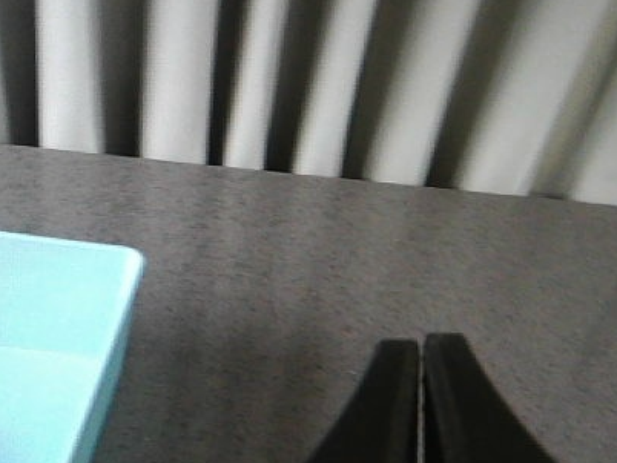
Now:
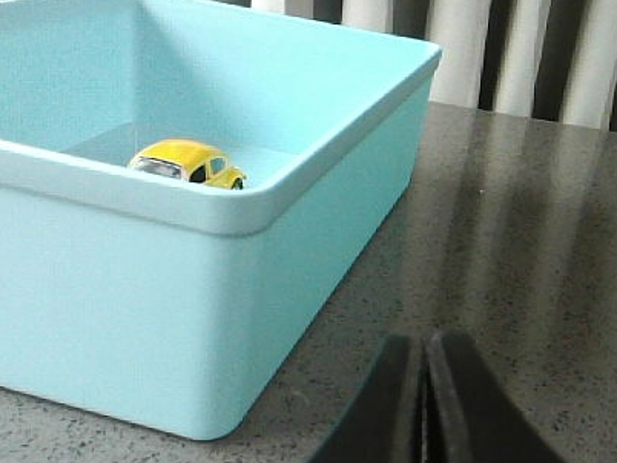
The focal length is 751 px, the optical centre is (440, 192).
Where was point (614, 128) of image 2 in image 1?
[346, 172]
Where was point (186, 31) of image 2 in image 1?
out of view
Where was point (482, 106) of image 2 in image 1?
[212, 158]
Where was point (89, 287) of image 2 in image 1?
out of view
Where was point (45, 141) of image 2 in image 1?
out of view
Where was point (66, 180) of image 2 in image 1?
out of view
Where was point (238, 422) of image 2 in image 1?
out of view
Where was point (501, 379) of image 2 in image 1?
out of view
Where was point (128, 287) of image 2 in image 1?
out of view
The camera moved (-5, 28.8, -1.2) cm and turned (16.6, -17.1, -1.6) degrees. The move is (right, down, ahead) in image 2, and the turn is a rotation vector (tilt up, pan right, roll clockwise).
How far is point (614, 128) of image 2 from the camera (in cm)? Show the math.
Same point in image 1: (346, 172)
Lens distortion: small
Corrected for the turn = (346, 172) rotated by (-16.6, 17.1, 1.6) degrees = (572, 397)
Disparity in y = 397 - 128 = 269 px
Pixels from centre = 397 - 192 = 205 px
Depth = (focal length · move down - pixels from centre · move ahead) / disparity = (751 · 28.8 - 205 · (-1.2)) / 269 = (21628.8 - (-246)) / 269 = 21874.8 / 269 = 81.3 cm
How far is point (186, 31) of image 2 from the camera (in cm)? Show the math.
Same point in image 1: out of view, so can't triangulate
Estimated depth ≈ 54.3 cm
